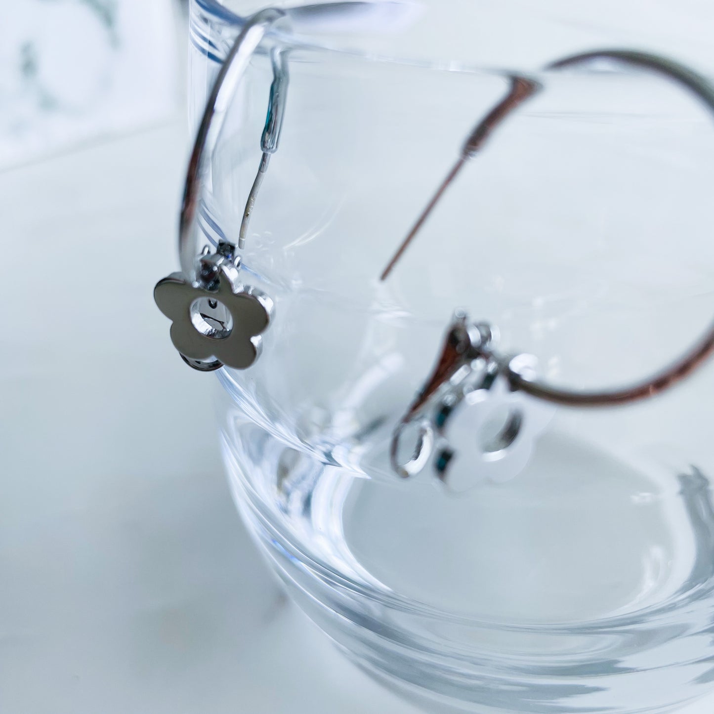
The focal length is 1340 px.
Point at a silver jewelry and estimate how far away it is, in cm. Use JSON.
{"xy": [216, 274], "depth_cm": 11.2}
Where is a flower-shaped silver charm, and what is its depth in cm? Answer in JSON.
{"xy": [215, 315], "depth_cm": 11.6}
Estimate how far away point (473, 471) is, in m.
0.110
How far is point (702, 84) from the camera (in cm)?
11.3
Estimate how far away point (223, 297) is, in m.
0.111
